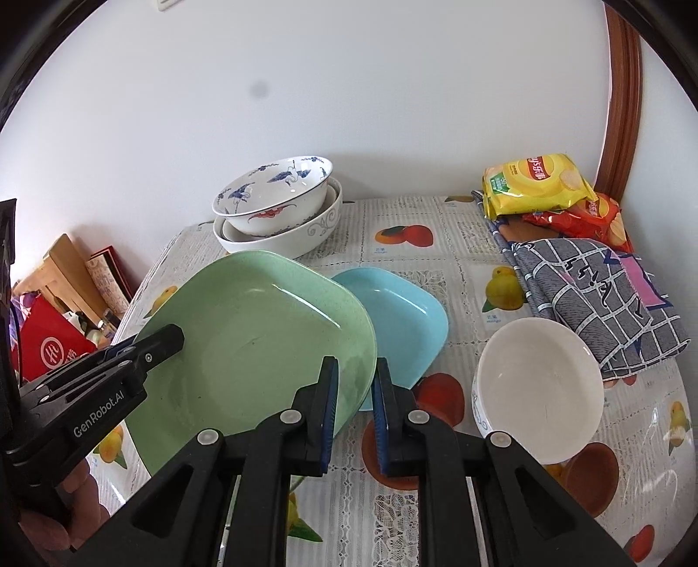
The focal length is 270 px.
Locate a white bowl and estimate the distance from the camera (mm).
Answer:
(541,387), 201 mm

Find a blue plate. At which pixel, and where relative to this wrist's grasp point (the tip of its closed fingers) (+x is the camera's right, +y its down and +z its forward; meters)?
(405, 318), offset (0.052, -0.015, 0.146)

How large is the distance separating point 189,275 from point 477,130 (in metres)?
0.552

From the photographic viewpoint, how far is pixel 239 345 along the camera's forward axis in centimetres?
15.5

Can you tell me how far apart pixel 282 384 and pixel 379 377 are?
0.209ft

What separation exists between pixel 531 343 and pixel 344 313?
0.570 ft

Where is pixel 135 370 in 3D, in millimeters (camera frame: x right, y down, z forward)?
(-117, 39, 105)

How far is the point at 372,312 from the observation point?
287 mm

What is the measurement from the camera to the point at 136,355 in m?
0.109

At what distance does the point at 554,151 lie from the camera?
363 millimetres

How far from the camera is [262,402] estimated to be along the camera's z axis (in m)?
0.134

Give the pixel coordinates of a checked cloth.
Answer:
(598, 297)

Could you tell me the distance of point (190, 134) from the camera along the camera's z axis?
36.7cm

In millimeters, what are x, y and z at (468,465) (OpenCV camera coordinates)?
(32, 48, 61)

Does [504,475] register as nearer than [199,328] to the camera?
Yes

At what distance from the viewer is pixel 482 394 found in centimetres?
16.1

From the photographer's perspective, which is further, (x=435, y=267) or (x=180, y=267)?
(x=180, y=267)

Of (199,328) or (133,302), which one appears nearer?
(199,328)

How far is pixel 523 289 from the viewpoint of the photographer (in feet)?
0.914

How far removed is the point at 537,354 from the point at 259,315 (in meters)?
0.235
